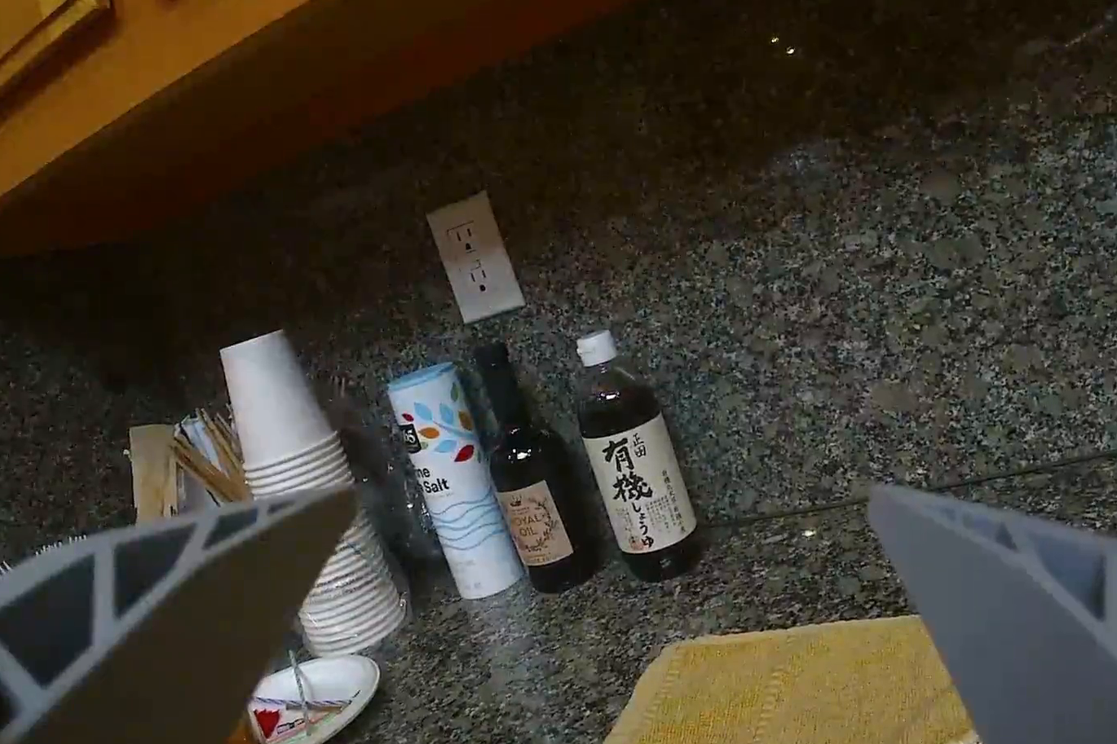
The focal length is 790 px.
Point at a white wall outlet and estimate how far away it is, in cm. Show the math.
Location: (467, 238)
Opposite edges: (455, 203), (494, 313)
Apparent size = sqrt((494 - 455)**2 + (313 - 203)**2) = 117 px
Actual size ~ 11.0 cm
Depth = focal length * actual size / apparent size = 790 * 11.0 / 117 = 74.3 cm
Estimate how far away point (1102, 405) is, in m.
0.573
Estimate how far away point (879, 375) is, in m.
0.627
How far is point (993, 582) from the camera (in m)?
0.079
